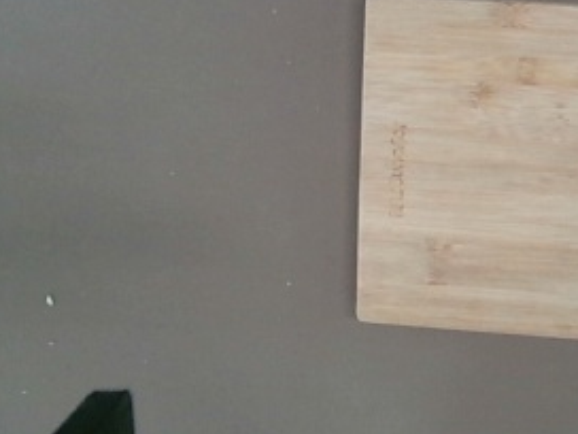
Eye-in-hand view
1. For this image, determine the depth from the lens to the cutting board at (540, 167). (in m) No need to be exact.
0.54
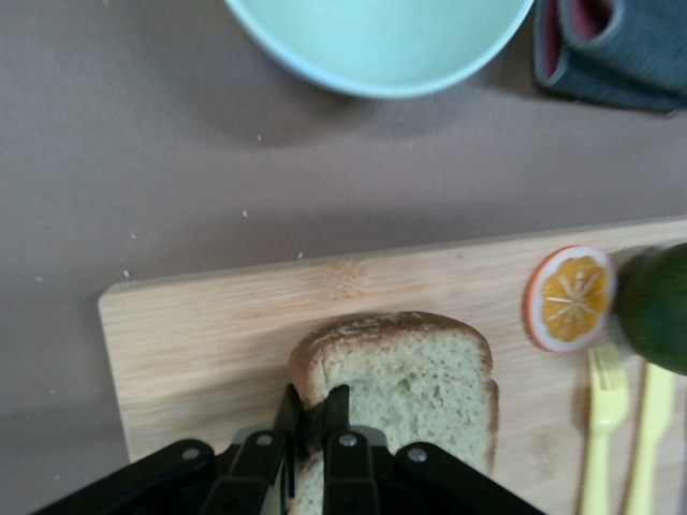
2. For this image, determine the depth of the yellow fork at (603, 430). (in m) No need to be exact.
0.24
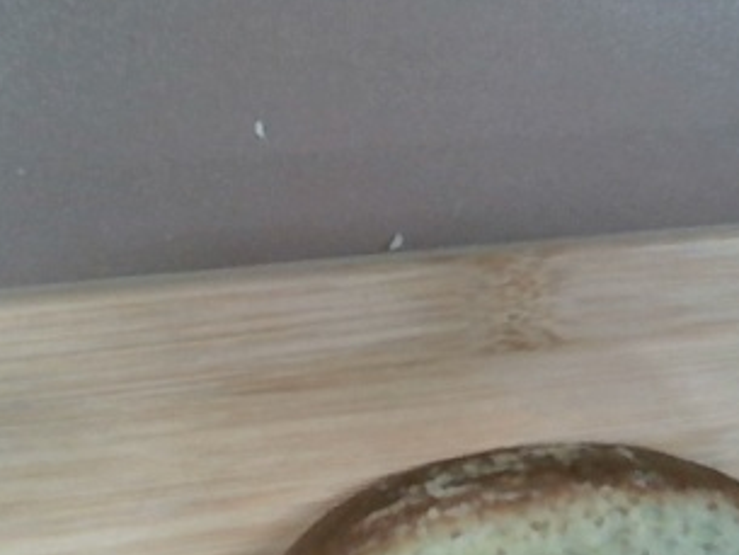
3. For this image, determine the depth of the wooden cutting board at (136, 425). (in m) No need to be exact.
0.15
